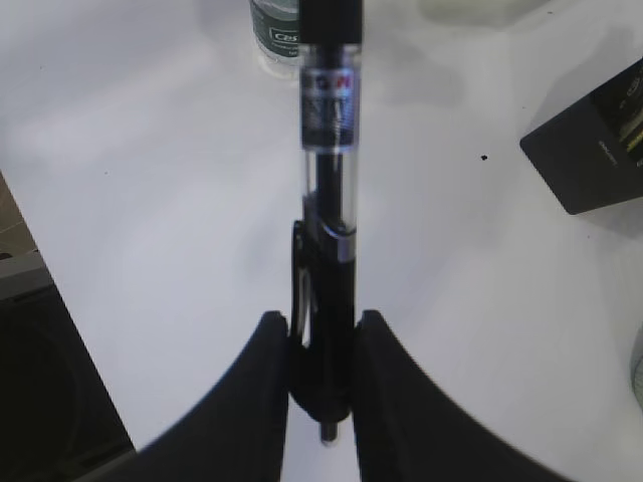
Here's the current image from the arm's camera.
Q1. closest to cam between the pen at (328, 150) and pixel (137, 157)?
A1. The pen at (328, 150)

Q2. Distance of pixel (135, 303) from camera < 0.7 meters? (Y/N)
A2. Y

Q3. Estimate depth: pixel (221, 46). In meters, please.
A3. Approximately 0.419 meters

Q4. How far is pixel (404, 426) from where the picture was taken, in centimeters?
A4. Approximately 7.2 centimeters

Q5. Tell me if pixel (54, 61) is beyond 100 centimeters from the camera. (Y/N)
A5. N

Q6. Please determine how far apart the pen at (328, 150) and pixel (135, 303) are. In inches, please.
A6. Approximately 13.1 inches

